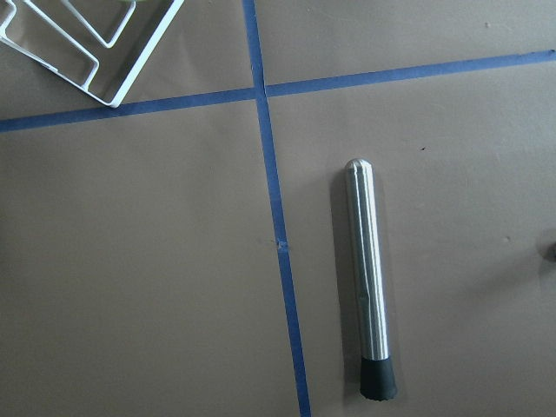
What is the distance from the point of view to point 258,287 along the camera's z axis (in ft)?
1.171

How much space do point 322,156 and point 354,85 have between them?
0.067 m

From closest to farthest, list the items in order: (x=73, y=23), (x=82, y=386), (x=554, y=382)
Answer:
1. (x=73, y=23)
2. (x=82, y=386)
3. (x=554, y=382)

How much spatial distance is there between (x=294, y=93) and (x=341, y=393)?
0.273 metres

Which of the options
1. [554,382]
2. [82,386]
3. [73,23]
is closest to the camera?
[73,23]

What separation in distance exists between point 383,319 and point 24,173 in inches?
12.90

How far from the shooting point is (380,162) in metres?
0.356

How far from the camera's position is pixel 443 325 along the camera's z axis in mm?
371

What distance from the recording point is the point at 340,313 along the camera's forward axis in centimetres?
36.4

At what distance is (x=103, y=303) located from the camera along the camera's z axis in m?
0.348

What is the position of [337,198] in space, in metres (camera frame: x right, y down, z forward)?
(0.052, -0.011, 0.356)

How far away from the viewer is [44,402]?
350 millimetres

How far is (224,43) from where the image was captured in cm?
33.9

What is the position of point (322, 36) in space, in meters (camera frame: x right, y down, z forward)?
(0.038, -0.149, 0.344)

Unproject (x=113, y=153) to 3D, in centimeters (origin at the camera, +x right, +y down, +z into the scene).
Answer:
(-13.9, -4.8, 34.0)

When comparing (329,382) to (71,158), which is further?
(329,382)

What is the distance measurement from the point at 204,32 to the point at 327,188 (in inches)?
6.61

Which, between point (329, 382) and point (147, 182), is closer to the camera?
point (147, 182)

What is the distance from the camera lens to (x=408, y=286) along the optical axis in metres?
0.366

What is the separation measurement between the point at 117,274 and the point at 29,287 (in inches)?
2.92

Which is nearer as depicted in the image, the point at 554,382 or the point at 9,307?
the point at 9,307

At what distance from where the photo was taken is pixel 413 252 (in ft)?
1.195

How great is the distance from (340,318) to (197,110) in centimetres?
22.1
